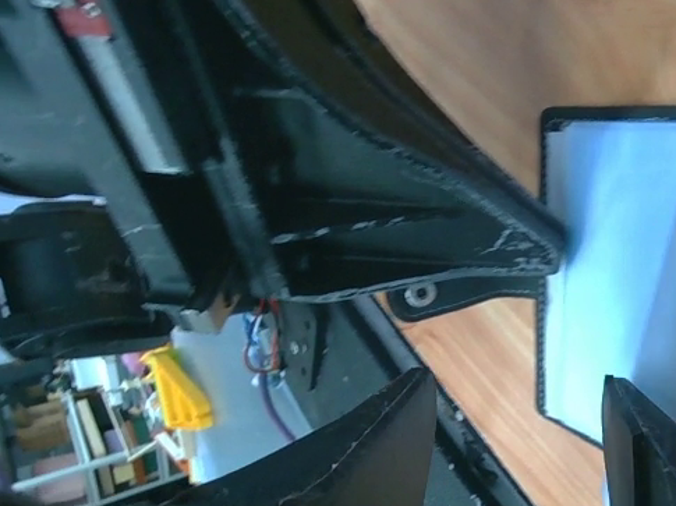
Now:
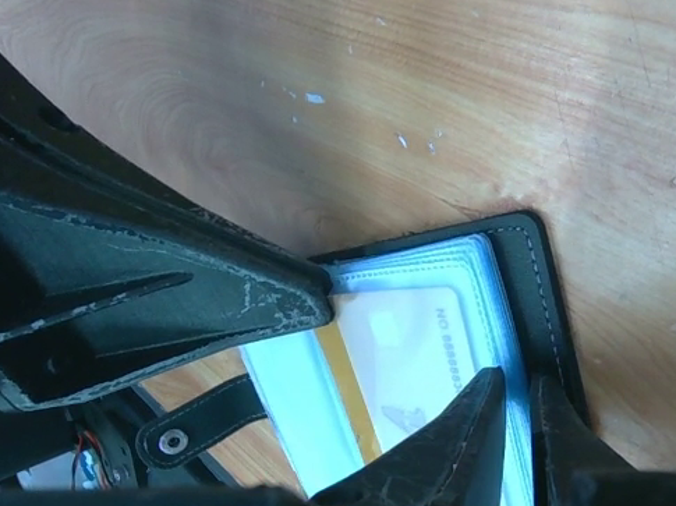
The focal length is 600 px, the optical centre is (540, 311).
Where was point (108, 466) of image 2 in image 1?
[283, 335]
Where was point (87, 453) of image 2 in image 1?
[260, 317]
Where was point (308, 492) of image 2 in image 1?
[579, 428]
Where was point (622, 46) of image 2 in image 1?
out of view
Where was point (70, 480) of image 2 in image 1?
[240, 341]
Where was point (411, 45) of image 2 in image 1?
out of view
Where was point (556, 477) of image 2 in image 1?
on the gripper
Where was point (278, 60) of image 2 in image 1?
out of view
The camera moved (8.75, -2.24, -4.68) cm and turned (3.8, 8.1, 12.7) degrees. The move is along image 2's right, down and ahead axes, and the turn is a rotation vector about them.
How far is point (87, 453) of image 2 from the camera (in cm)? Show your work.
Match in image 1: (260, 317)
Lens distortion: too large to triangulate
Depth ≈ 42.2 cm
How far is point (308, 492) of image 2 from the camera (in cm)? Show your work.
Match in image 1: (579, 428)
Lens distortion: small
With the camera's turn undone = (579, 428) rotated by (-3.8, -8.1, -12.7) degrees = (524, 467)
Parallax in x = 524 − 308 = 216 px
Pixels from centre = 524 − 540 = -16 px
Depth = (focal length × move right − pixels from centre × move ahead) ÷ parallax = (600 × 8.75 − (-16) × (-4.68)) ÷ 216 = (5250 − 74.88) ÷ 216 = 5175.12 ÷ 216 = 24.0 cm
